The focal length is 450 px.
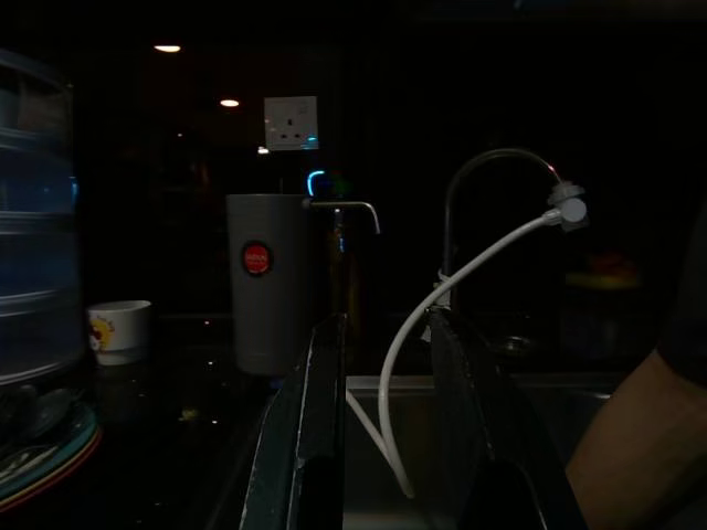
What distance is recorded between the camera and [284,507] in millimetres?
59

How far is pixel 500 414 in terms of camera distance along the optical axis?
0.234 ft

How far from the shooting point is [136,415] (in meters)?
0.480

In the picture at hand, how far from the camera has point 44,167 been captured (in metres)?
0.587

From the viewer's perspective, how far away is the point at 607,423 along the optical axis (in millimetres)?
355

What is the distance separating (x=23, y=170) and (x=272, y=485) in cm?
65.7

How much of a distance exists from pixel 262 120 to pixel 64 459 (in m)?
0.526

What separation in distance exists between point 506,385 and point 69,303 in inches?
26.80

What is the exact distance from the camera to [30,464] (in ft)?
1.106

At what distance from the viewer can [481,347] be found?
0.090m

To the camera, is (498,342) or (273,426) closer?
(273,426)

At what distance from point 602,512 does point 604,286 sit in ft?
1.257

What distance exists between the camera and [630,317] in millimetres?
649

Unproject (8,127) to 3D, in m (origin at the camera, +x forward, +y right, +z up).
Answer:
(0.537, -0.424, 0.156)

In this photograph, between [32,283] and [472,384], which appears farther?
[32,283]

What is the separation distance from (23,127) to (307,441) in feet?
2.208

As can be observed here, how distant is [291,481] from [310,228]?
0.544 metres

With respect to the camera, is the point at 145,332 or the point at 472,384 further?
the point at 145,332

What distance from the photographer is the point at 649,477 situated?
12.78 inches

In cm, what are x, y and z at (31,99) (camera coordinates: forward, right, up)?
(57.6, -42.4, 20.3)

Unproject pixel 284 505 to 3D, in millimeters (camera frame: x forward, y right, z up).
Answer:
(59, -10, -33)

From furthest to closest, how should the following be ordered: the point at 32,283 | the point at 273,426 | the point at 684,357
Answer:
the point at 32,283 → the point at 684,357 → the point at 273,426

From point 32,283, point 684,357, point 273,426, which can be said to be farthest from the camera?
point 32,283
